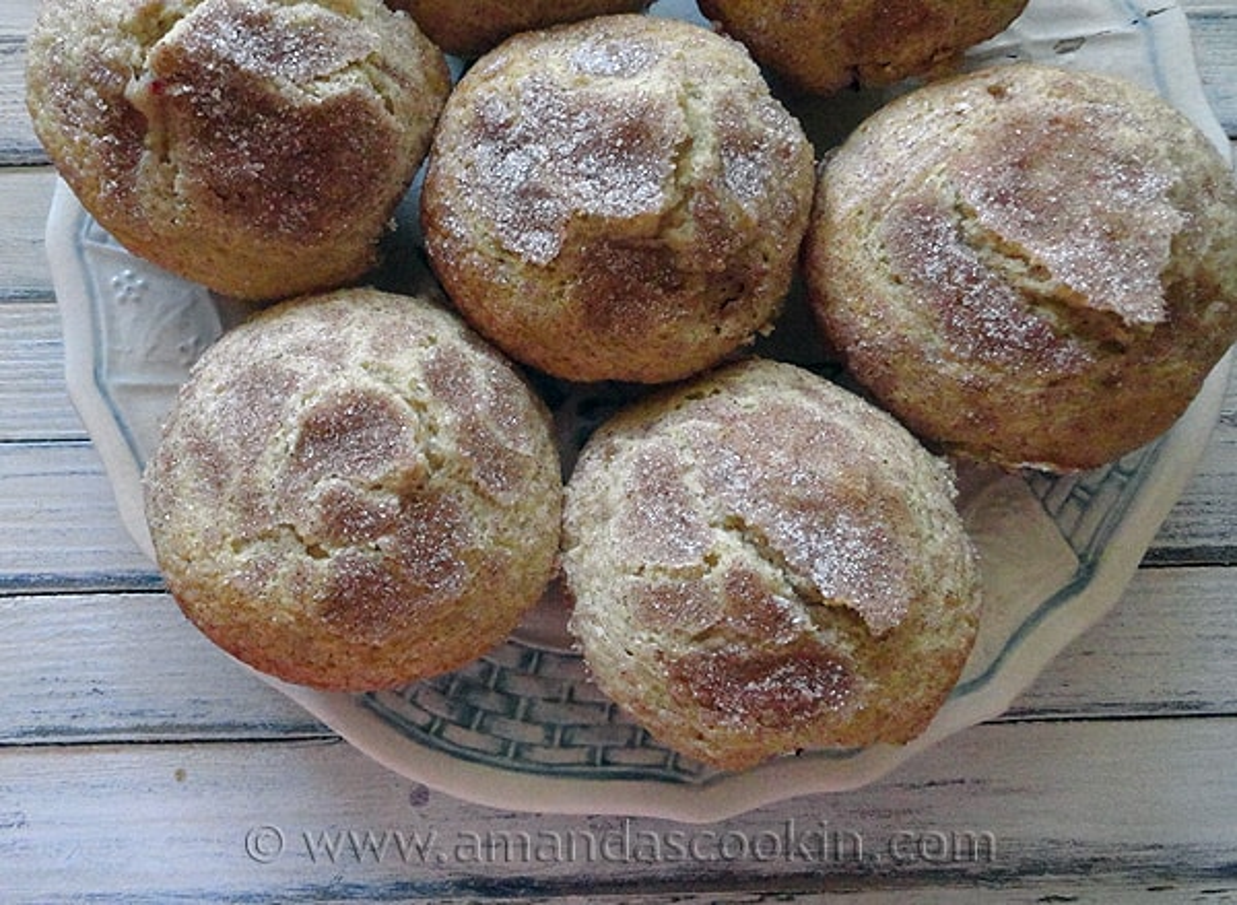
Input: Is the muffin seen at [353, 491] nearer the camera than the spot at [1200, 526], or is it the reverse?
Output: the muffin seen at [353, 491]
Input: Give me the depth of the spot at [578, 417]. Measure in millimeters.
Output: The spot at [578, 417] sits about 348 mm away.
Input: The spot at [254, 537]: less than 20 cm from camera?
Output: Nope
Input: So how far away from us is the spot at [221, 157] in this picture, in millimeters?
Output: It's about 304 mm away.
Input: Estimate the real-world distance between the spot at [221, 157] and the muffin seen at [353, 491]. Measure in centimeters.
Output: roughly 6.4 cm
